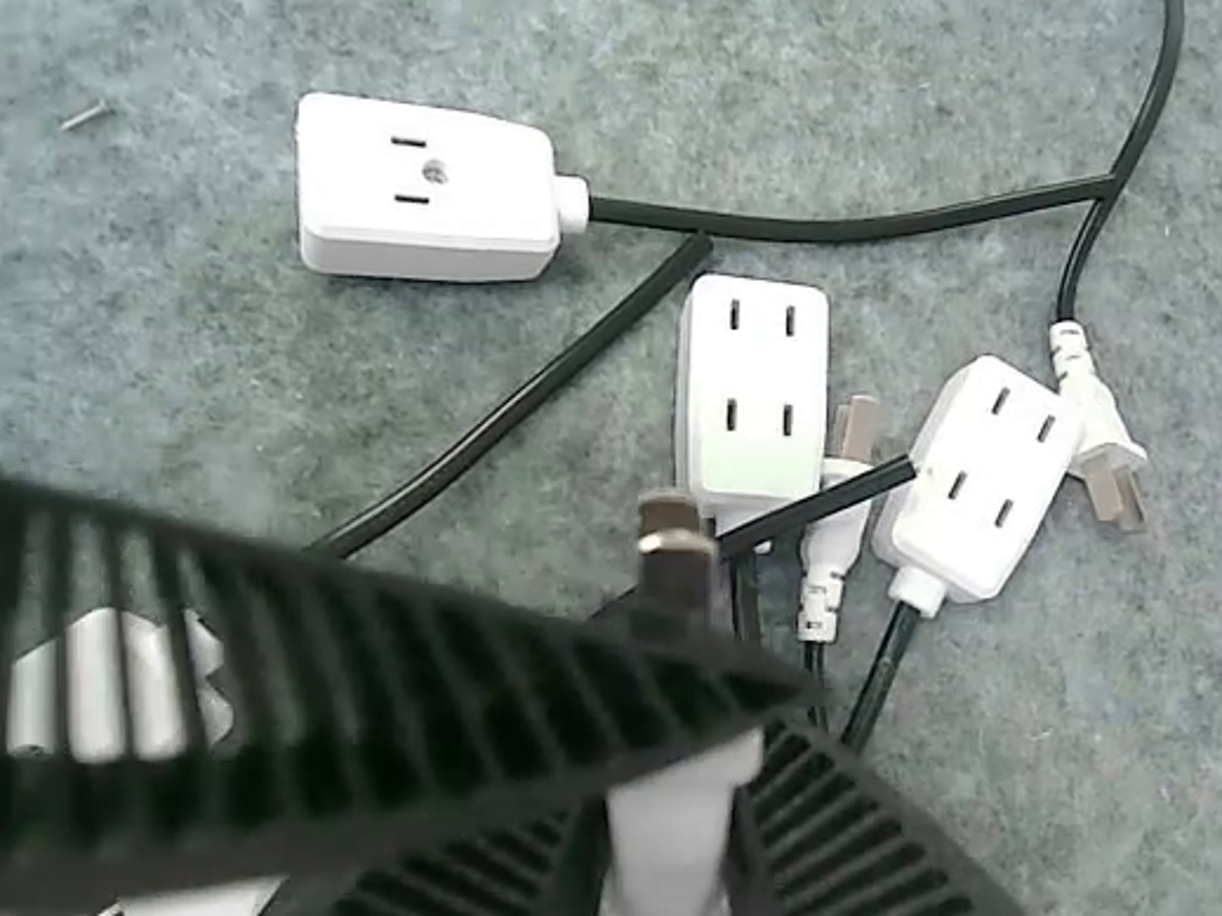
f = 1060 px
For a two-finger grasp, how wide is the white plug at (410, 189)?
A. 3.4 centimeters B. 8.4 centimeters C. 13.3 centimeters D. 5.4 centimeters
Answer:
A.
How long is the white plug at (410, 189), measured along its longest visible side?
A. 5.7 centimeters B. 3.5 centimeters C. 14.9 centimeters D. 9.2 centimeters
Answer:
A.
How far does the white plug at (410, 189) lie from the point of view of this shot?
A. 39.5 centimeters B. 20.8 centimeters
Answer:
B.
